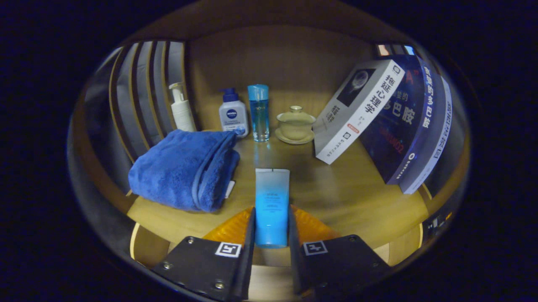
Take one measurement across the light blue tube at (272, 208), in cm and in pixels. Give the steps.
Actual size: about 3.2 cm
Edges: (255, 208), (288, 208)
Apparent size = 288 - 255 = 33 px
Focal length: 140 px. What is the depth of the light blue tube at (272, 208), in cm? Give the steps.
Depth = focal length * actual size / apparent size = 140 * 3.2 / 33 = 13.6 cm
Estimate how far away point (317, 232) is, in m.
0.084
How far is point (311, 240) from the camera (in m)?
0.073
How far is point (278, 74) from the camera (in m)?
0.284
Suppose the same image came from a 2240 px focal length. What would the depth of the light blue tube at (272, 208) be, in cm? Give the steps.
Depth = focal length * actual size / apparent size = 2240 * 3.2 / 33 = 217.2 cm
